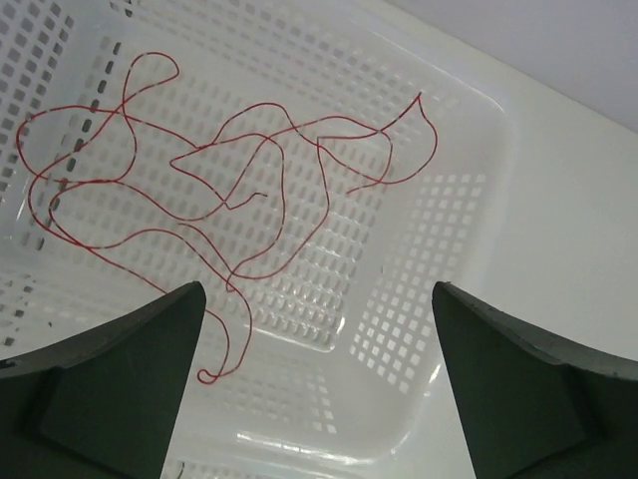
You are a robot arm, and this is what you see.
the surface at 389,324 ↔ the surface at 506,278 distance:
15.6 centimeters
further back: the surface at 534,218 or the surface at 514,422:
the surface at 534,218
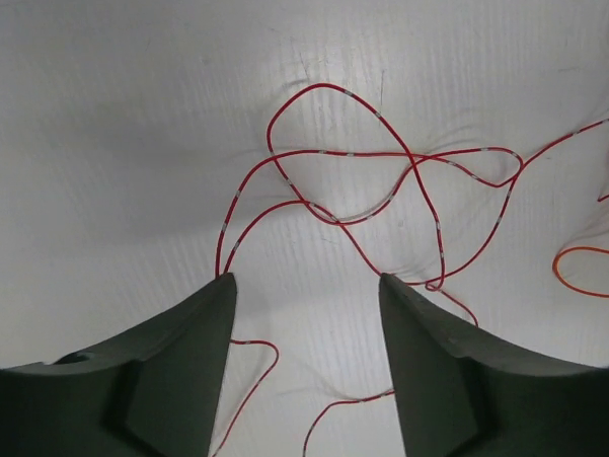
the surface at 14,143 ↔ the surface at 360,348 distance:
19.1 centimeters
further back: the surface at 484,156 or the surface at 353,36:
the surface at 484,156
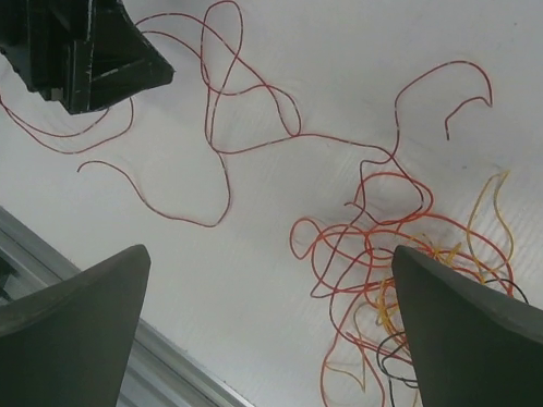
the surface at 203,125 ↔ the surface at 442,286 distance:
29.6 centimeters
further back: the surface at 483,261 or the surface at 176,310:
the surface at 176,310
